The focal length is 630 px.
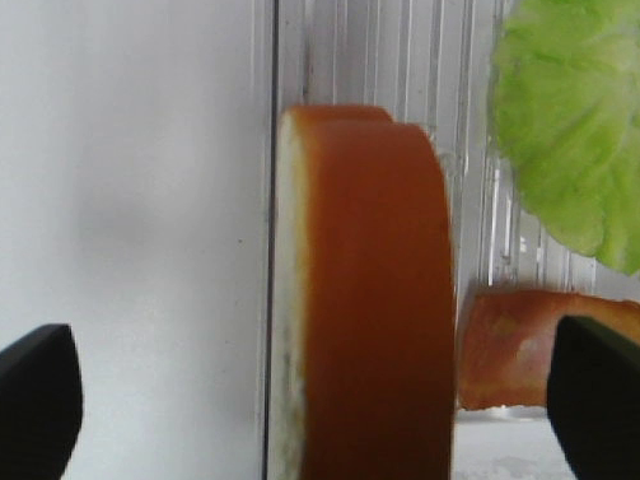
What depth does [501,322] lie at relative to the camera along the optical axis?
22.2cm

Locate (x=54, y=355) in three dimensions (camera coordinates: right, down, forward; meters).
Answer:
(-0.045, 0.020, 0.109)

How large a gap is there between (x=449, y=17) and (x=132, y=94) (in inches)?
4.27

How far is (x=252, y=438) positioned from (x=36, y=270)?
0.091 meters

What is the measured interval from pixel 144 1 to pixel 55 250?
83 mm

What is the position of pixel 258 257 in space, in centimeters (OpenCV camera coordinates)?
(-2.1, 0.6, 21.2)

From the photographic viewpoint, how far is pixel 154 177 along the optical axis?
0.662 ft

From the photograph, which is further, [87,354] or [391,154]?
[87,354]

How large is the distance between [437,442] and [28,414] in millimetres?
63

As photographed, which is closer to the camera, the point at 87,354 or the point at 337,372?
the point at 337,372

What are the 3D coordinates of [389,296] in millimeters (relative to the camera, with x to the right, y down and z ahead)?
(9, 7, 85)

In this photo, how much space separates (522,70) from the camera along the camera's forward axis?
210mm

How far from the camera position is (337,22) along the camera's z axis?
0.205 m

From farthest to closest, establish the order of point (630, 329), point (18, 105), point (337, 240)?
point (630, 329) > point (18, 105) > point (337, 240)

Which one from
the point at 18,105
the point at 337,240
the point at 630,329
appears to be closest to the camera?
the point at 337,240

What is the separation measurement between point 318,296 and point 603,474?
0.059m

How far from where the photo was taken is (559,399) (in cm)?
12.0

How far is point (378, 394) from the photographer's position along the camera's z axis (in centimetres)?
8.7

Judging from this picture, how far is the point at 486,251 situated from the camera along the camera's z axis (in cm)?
22.6

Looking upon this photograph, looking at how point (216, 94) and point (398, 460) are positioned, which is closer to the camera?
point (398, 460)

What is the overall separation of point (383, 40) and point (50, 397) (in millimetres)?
152

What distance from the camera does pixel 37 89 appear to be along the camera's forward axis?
0.629ft

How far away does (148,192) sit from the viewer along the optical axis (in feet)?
0.664
